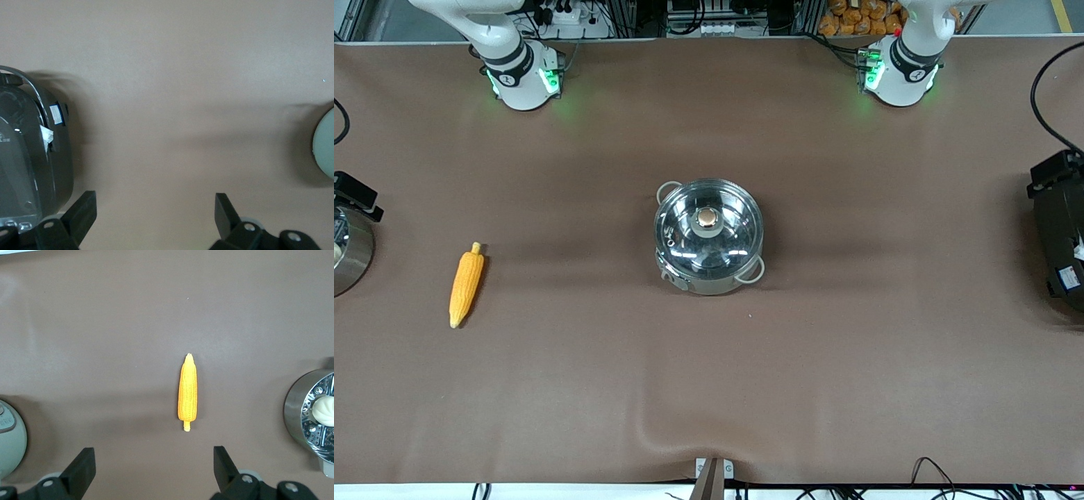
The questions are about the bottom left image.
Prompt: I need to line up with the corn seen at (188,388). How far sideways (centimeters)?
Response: Right 7 cm.

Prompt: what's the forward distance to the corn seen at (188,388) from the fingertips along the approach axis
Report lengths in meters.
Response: 0.36 m.

